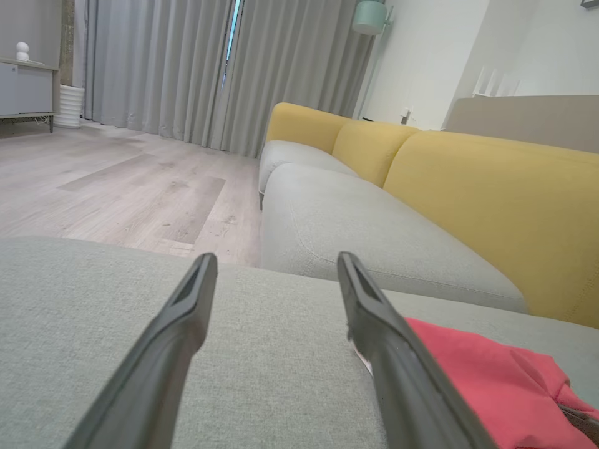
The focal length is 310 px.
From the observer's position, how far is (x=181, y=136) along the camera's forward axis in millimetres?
3396

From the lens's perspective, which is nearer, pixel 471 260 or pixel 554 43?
pixel 471 260

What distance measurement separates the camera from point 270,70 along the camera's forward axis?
331.9cm

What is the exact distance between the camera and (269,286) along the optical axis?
364mm

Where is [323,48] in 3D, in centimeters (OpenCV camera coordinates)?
(24.7, -186.9, 332.1)

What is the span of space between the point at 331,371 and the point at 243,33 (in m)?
3.646

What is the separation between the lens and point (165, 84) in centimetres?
319.6

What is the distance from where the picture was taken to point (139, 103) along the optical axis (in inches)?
126.81

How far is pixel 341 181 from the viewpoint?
1281 mm

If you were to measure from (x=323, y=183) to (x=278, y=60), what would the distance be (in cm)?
268.7

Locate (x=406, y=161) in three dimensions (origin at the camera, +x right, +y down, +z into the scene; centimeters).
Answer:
(50.8, -30.0, 152.1)

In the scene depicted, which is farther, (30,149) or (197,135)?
(197,135)

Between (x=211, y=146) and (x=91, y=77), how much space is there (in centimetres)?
141.0

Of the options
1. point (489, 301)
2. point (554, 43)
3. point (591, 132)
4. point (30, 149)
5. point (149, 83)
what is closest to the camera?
point (489, 301)

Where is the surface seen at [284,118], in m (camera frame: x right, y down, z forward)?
(-0.140, -0.925, 2.711)

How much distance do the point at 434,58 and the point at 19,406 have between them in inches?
97.96

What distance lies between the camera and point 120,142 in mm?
2551

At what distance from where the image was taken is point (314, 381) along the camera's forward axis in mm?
236

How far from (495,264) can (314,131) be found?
212.3cm

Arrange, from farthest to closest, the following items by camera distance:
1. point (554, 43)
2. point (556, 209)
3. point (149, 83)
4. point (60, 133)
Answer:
point (149, 83) → point (60, 133) → point (554, 43) → point (556, 209)

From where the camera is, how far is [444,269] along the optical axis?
674mm

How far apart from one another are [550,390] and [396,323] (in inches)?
11.52
